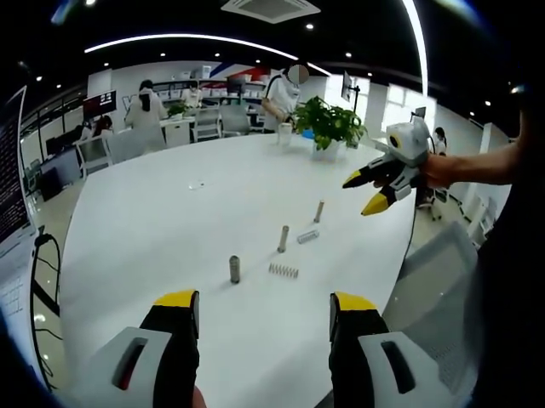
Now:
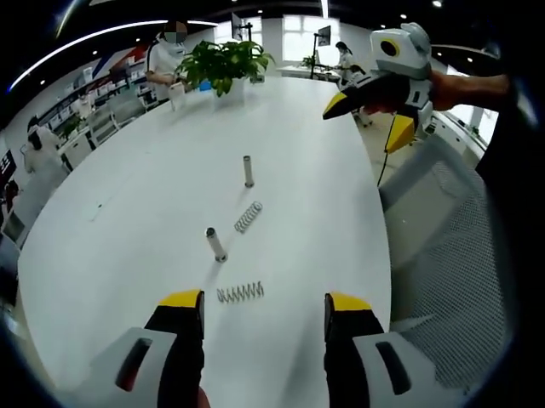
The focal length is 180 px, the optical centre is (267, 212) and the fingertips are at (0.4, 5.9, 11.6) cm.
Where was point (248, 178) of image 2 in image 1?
[317, 216]
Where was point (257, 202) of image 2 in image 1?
[316, 231]
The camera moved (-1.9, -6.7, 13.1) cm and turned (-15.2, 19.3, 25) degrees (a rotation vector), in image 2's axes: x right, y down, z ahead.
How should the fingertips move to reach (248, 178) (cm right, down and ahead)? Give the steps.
Match in image 1: (317, 216)
Lens distortion: small
Without the rotation = (317, 216) rotated by (15.2, -19.3, -25) degrees = (244, 160)
Parallax in y = 160 - 178 = -18 px
Pixels from centre = 160 - 212 = -52 px
Depth = (focal length * move down - pixels from centre * move ahead) / parallax = (180 * (-6.7) - (-52) * 13.1) / (-18) = (-1206 - (-681.2)) / (-18) = -524.8 / (-18) = 29.2 cm
Right of the camera = (x - centre x) * depth / focal length = (248 - 267) * 29.2 / 180 = -3.1 cm
Down from the camera = (y - centre y) * depth / focal length = (178 - 212) * 29.2 / 180 = -5.5 cm
Offset = (right, down, depth) - fingertips = (-3.1, -5.5, 29.2) - (0.4, 5.9, 11.6) = (-3.5, -11.4, 17.6) cm
Is that point where the fingertips would close? no
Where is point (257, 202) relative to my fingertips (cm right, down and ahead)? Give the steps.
Match in image 1: (316, 231)
Lens distortion: small
Without the rotation = (316, 231) rotated by (15.2, -19.3, -25) degrees = (249, 175)
Parallax in y = 175 - 202 = -27 px
Pixels from centre = 175 - 212 = -37 px
Depth = (focal length * move down - pixels from centre * move ahead) / parallax = (180 * (-6.7) - (-37) * 13.1) / (-27) = (-1206 - (-484.7)) / (-27) = -721.3 / (-27) = 26.7 cm
Right of the camera = (x - centre x) * depth / focal length = (257 - 267) * 26.7 / 180 = -1.5 cm
Down from the camera = (y - centre y) * depth / focal length = (202 - 212) * 26.7 / 180 = -1.5 cm
Offset = (right, down, depth) - fingertips = (-1.5, -1.5, 26.7) - (0.4, 5.9, 11.6) = (-1.9, -7.4, 15.1) cm
Is that point where the fingertips would close? no
